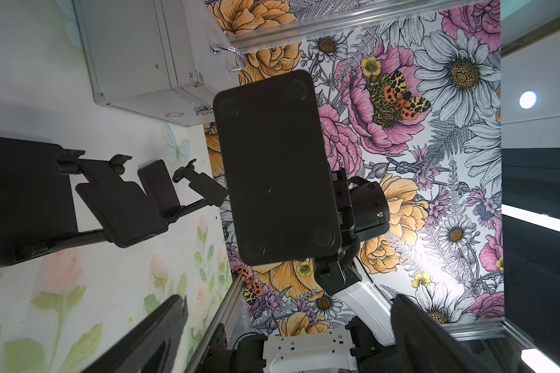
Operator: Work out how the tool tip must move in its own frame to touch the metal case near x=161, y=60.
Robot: 18.4 cm left, 9.9 cm up, 28.7 cm forward
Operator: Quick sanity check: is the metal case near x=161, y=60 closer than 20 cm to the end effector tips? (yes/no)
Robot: no
